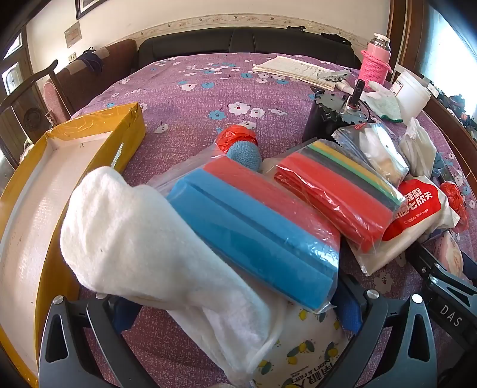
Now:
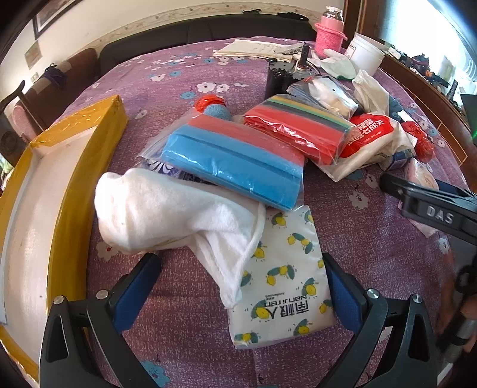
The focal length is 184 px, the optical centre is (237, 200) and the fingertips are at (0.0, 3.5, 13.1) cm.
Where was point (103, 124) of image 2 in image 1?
[116, 135]
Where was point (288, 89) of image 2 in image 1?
[334, 133]
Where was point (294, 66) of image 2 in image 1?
[345, 104]
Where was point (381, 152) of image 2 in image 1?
[422, 234]
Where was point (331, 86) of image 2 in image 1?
[385, 141]
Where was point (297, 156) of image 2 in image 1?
[335, 237]
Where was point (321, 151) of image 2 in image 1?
[364, 236]
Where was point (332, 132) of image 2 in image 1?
[381, 209]
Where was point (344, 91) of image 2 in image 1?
[392, 142]
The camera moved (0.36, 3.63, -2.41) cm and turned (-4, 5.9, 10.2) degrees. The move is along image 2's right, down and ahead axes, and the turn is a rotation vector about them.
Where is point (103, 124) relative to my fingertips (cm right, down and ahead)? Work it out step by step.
In image 1: (116, 135)
Lens distortion: too large to triangulate
Depth ~ 13.8 cm
Right of the camera ~ -13.7 cm
Down from the camera ~ -7.7 cm
Offset = (right, down, depth) - fingertips = (-13.7, -7.7, 13.8) - (0.0, 3.5, 13.1) = (-13.7, -11.2, 0.7) cm
Between the fingers? no
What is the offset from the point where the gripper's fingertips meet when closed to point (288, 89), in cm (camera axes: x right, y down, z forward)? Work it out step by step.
In image 1: (334, 133)
Lens distortion: too large to triangulate
Depth ~ 15.8 cm
Right of the camera ~ 5.2 cm
Down from the camera ~ -11.4 cm
Offset = (right, down, depth) - fingertips = (5.2, -11.4, 15.8) - (0.0, 3.5, 13.1) = (5.2, -14.9, 2.7) cm
Between the fingers? no
